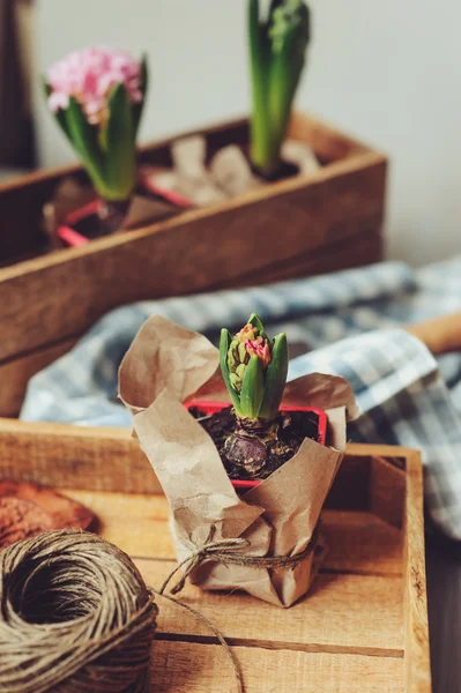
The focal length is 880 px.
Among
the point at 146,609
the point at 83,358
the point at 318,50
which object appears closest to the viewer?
the point at 146,609

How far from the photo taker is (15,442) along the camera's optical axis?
759mm

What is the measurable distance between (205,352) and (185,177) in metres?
0.39

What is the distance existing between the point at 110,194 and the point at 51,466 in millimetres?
307

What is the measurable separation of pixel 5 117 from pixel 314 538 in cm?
118

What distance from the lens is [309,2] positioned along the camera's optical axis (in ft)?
4.18

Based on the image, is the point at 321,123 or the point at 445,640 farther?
the point at 321,123

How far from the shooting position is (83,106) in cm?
86

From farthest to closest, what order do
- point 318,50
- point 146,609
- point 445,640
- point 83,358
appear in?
point 318,50, point 83,358, point 445,640, point 146,609

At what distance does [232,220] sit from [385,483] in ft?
1.14

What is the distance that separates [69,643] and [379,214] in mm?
698

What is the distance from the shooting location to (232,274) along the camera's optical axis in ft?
3.23

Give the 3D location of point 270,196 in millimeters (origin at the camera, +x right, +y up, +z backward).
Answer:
(44, 163, -955)

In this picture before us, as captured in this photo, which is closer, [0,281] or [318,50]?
[0,281]

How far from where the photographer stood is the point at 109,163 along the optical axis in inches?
35.0

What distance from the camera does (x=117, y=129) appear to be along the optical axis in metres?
0.86

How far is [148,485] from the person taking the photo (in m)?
0.77

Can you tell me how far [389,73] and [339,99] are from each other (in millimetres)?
94

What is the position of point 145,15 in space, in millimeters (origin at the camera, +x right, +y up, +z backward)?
(-135, 521, -1379)

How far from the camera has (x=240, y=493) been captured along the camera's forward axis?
2.01 feet

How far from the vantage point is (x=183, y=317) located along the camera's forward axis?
899 millimetres

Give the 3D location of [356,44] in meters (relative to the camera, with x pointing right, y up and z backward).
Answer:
(0.18, 0.44, -1.27)
